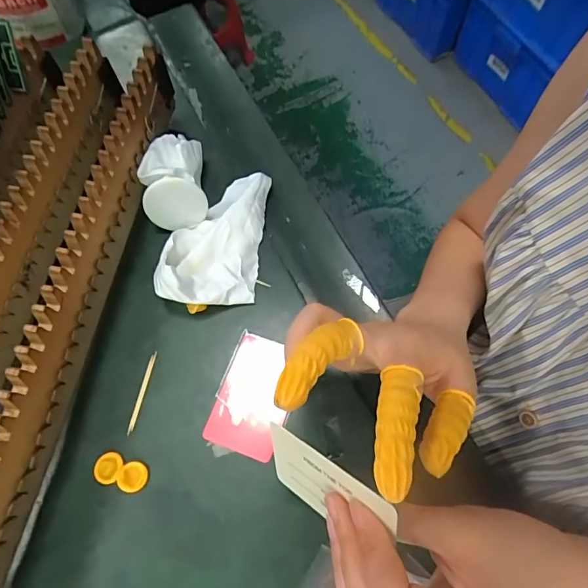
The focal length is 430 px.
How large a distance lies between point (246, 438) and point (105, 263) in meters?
0.174

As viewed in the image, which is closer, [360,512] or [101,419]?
[360,512]

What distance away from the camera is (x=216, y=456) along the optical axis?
0.309 metres

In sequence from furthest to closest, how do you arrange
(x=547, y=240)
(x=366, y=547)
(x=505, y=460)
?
(x=505, y=460) > (x=547, y=240) > (x=366, y=547)

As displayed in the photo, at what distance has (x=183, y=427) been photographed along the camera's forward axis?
0.317 m

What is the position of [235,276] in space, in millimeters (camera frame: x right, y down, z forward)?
(-49, -15, 354)

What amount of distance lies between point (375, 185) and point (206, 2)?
0.749m

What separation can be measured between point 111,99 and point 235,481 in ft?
1.150

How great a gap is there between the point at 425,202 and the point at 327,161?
332 mm

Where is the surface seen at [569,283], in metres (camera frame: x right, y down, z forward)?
(0.166, -0.006, 0.258)

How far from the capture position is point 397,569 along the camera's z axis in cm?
18.2

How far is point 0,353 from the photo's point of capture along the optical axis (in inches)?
12.04

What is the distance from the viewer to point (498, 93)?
1412mm

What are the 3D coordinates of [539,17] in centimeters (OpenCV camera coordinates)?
(67.0, -75.6, 119.2)

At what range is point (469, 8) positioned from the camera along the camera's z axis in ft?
4.579

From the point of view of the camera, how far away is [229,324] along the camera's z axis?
1.145 feet

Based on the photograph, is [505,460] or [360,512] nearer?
[360,512]

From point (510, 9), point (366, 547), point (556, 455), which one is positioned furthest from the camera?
point (510, 9)

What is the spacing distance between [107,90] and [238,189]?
0.148 metres

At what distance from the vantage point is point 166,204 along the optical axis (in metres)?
0.362

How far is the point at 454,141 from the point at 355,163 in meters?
0.352

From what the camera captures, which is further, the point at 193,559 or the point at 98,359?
the point at 98,359

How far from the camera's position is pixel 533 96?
129.7 cm
